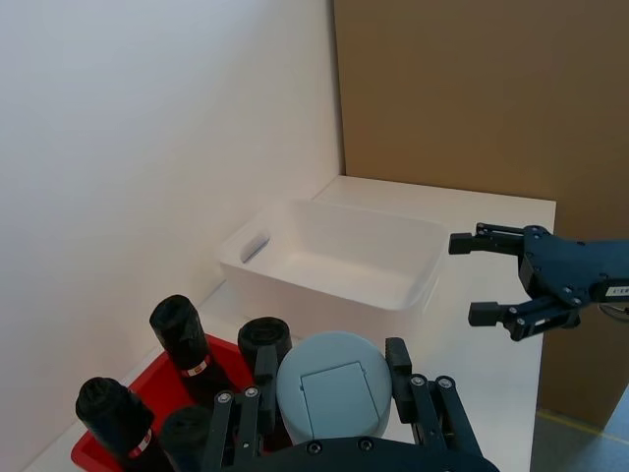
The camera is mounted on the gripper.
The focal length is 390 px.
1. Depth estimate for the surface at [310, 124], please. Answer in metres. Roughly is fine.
0.86 metres
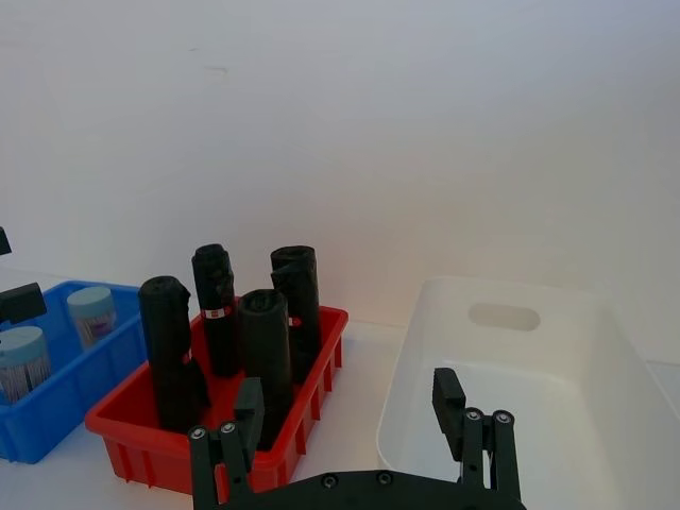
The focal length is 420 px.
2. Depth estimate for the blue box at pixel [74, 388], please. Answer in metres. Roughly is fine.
0.42 metres
